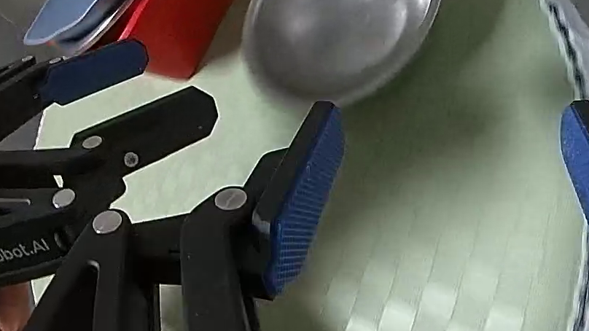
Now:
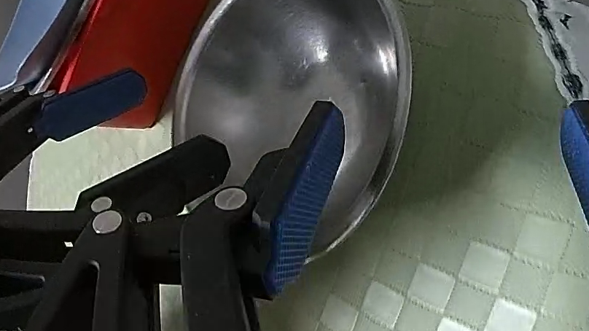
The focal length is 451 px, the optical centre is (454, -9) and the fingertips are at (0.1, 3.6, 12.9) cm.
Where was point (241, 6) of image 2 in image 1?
out of view
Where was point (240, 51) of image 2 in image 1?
[294, 1]
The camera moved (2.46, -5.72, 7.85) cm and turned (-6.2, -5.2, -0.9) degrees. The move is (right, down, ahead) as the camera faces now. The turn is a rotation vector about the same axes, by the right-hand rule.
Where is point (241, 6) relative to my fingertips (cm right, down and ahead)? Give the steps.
Match in image 1: out of view, so can't triangulate
Estimated depth ~ 17.5 cm
Right of the camera ~ -8.9 cm
Down from the camera ~ 0.6 cm
From the fingertips = (right, down, depth) - fingertips = (-8.9, 0.6, 17.5) - (0.1, 3.6, 12.9) = (-9.0, -3.0, 4.6) cm
Between the fingers? no
